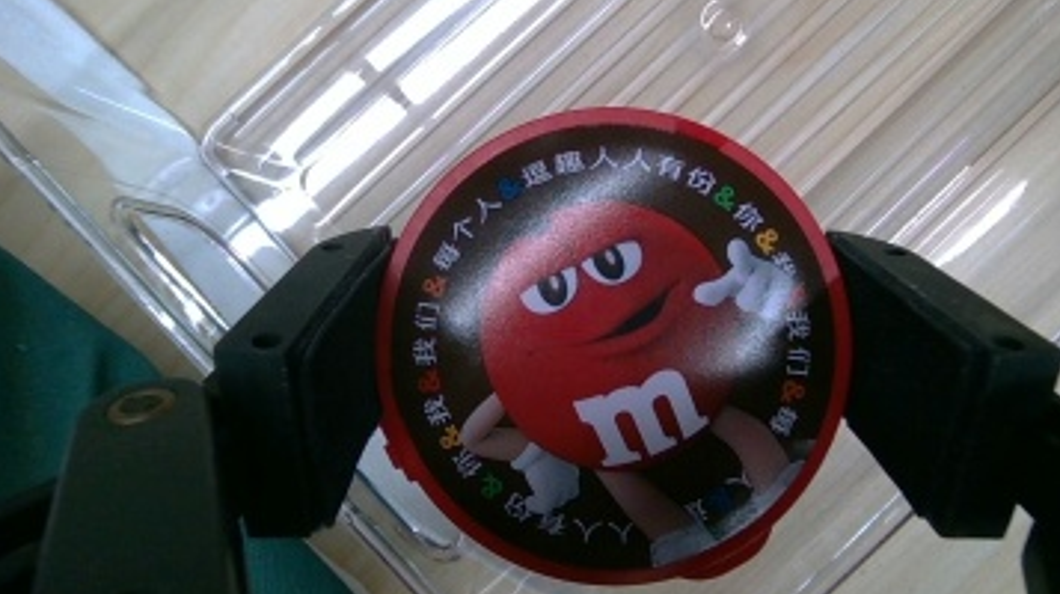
A gripper closing on the round red candy tin at x=613, y=340 needs an opening of about 2 in.
The round red candy tin at x=613, y=340 has a depth from the camera of 3 in.
